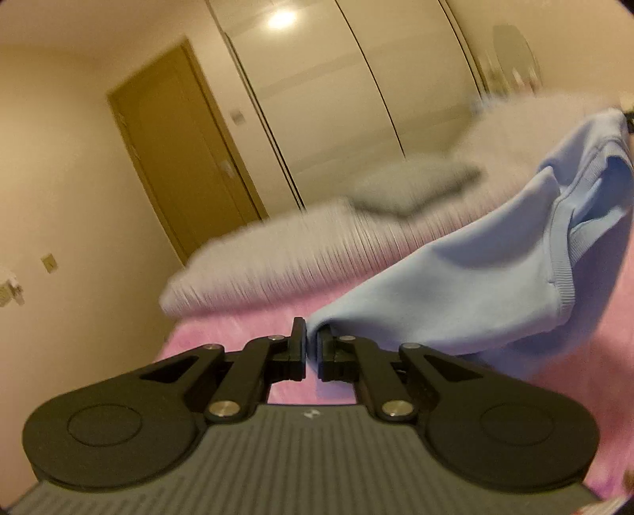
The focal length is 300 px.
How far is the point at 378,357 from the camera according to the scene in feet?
0.294

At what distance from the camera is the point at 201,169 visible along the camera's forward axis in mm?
1911

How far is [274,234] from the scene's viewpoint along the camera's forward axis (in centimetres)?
107.8

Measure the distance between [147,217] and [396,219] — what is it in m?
1.864

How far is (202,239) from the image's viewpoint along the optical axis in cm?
207.5

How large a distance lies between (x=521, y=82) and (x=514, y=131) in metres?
0.856

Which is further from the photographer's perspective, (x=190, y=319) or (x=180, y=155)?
(x=180, y=155)

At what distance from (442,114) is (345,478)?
2.205 metres

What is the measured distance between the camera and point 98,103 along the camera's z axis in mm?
1603

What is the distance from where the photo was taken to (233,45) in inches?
64.39

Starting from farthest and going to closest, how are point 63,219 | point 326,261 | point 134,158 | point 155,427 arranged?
point 134,158
point 63,219
point 326,261
point 155,427

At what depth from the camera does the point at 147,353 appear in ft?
5.050

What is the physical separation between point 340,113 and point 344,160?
12.71 inches

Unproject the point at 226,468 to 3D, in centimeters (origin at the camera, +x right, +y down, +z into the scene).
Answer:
(-1.6, 4.0, 4.3)

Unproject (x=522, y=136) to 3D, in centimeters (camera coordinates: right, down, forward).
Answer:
(76.8, -43.3, 81.6)

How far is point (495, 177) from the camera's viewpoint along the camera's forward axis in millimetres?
792

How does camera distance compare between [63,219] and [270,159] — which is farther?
[270,159]

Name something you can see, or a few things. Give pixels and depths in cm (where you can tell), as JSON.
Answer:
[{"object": "brown wooden door", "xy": [186, 159], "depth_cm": 188.4}, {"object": "fuzzy pink blanket", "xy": [222, 337], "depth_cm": 78.3}, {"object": "pale ribbed quilt", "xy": [277, 262], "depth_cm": 84.0}, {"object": "grey pillow", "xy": [412, 190], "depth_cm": 80.6}, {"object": "light blue sweatshirt", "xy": [468, 277]}]
